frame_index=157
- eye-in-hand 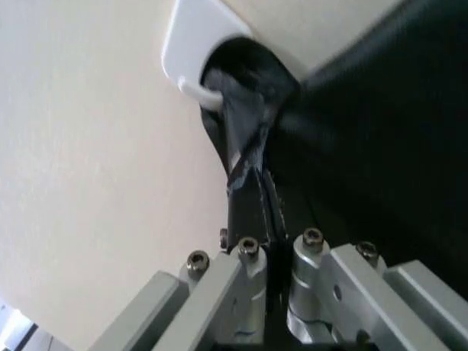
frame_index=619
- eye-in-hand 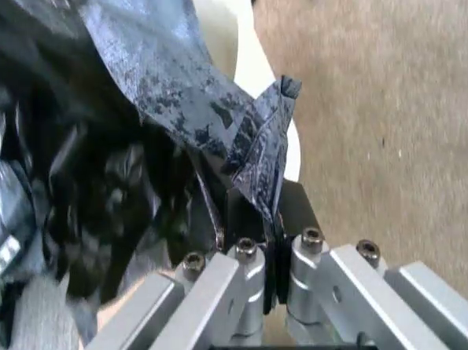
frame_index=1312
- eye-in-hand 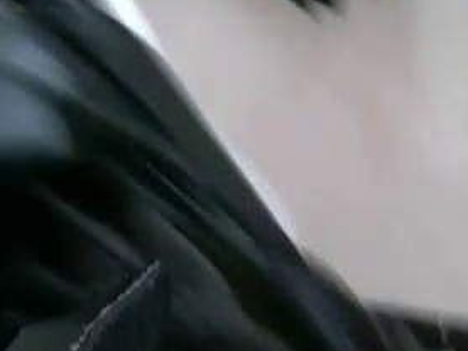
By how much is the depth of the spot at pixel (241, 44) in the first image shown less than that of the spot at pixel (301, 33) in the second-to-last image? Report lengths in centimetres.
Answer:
33.0 cm.
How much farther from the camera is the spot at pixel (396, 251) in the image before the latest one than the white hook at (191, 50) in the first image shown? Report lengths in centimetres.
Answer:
17.4 cm.
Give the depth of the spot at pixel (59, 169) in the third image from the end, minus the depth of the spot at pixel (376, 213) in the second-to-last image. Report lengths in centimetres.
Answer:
-10.5 cm.
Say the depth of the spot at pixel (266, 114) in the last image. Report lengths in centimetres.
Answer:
61.4 cm.
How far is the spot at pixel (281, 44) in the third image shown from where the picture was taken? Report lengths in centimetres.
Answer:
56.6 cm.
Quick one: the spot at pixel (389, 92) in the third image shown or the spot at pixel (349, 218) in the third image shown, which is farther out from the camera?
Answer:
The spot at pixel (349, 218) in the third image shown.
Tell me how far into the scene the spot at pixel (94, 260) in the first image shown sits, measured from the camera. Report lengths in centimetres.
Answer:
31.7 cm.
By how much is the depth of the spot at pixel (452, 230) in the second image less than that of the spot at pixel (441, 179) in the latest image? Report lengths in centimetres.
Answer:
24.8 cm.
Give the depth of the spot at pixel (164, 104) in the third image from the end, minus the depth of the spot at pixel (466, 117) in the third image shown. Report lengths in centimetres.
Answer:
-32.9 cm.
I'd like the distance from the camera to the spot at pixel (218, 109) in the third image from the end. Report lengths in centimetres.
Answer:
15.4 cm.
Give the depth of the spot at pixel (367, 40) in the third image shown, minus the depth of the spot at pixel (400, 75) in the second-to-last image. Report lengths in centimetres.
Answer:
14.6 cm.
